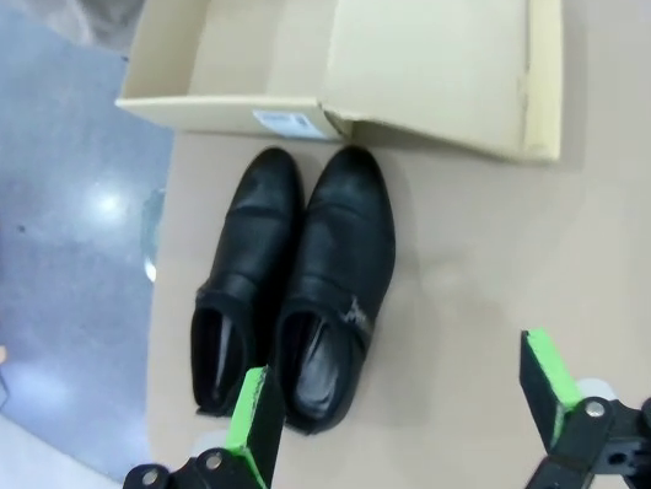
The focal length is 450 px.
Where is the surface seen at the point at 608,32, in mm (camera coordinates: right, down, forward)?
(314, -235, 385)

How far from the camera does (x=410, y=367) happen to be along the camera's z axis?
0.434 metres

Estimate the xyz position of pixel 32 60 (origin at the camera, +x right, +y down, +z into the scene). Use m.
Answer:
(-1.519, -0.953, 1.823)

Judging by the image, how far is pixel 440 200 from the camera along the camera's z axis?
1.413ft

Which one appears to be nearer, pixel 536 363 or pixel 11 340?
pixel 536 363

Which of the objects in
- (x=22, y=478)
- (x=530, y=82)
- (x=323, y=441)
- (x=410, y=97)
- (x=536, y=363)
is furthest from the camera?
(x=22, y=478)

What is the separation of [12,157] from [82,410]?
4.220ft

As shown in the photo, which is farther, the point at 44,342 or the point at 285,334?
the point at 44,342

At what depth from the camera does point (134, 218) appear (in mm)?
1591

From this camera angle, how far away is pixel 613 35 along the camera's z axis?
384 mm

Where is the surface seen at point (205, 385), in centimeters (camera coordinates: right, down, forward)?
(-11.2, 13.1, 39.2)

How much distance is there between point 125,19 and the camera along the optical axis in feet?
1.942

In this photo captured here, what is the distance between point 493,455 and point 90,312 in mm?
1702

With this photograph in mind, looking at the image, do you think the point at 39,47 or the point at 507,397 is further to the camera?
the point at 39,47

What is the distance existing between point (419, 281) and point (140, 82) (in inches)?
13.75

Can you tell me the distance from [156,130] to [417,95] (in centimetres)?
144.5

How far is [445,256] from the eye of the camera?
16.84 inches

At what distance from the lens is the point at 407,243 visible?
17.23 inches

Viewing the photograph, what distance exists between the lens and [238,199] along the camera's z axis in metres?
0.440

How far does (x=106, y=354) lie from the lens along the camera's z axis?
5.368 feet

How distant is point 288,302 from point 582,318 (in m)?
0.290

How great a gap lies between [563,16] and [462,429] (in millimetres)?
460

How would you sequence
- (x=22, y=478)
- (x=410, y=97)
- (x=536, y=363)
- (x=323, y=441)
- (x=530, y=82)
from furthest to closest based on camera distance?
(x=22, y=478), (x=323, y=441), (x=530, y=82), (x=410, y=97), (x=536, y=363)
